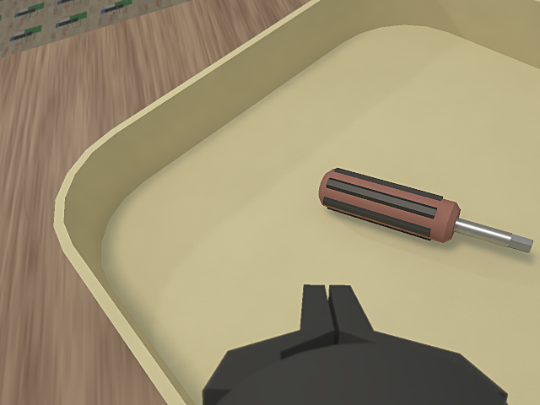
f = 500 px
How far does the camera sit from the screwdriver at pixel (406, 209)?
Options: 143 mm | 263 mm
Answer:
263 mm
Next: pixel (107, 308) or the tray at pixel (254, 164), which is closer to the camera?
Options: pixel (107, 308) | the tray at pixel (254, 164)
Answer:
pixel (107, 308)
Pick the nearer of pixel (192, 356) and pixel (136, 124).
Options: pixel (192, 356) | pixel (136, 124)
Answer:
pixel (192, 356)
